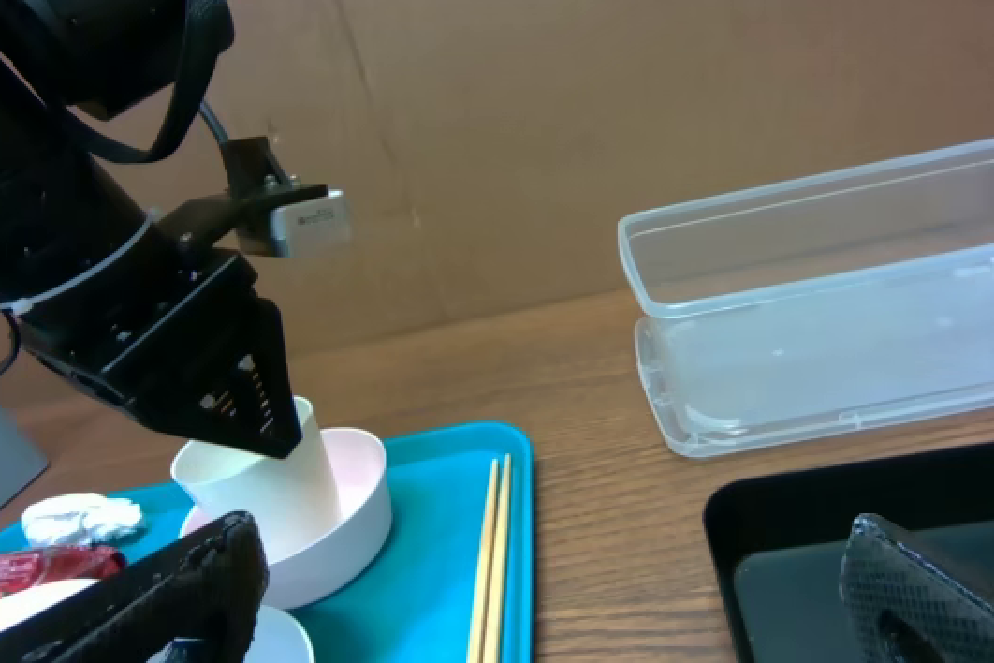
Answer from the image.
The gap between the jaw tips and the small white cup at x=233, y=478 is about 10.6 inches.
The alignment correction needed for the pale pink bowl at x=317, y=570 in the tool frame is 4.9 inches left and 7.0 inches down.
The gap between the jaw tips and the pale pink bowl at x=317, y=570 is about 10.6 inches.
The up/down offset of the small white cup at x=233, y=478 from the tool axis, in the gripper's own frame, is 5.0 inches down.
